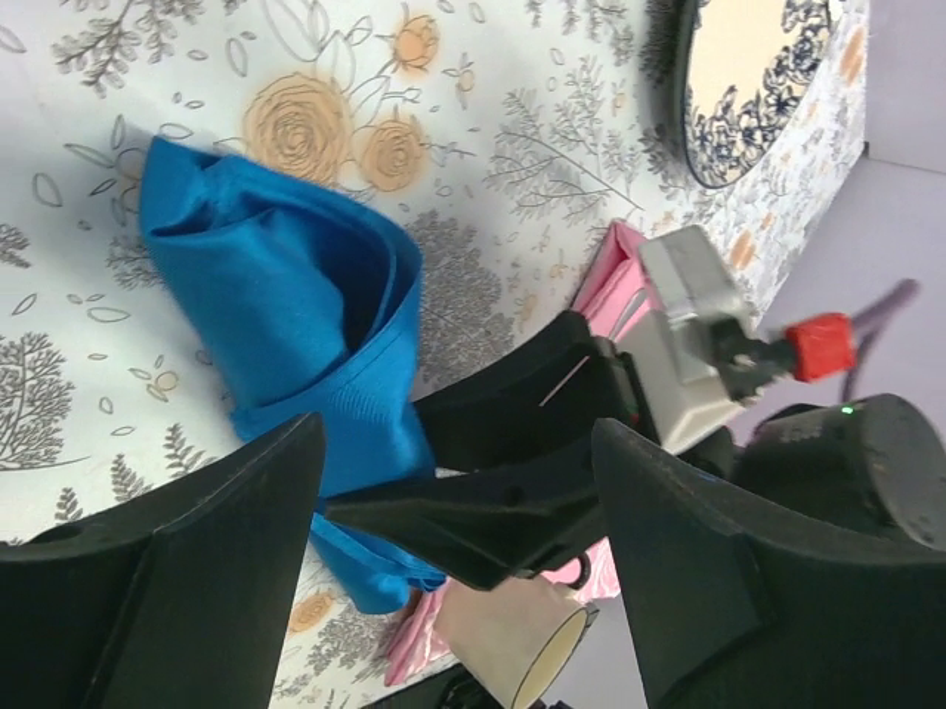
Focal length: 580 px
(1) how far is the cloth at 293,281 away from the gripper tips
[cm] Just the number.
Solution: 6.6
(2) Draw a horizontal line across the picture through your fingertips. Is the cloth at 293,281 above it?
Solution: yes
